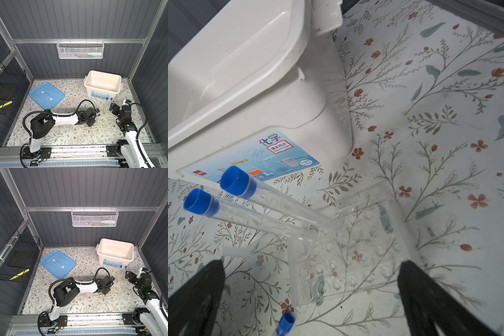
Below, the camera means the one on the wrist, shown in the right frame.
What distance is the cream plastic box seen at <256, 116> from the robot's fingertips? I need it in cm. Roughly is fine. Answer in JSON.
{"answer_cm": 13}

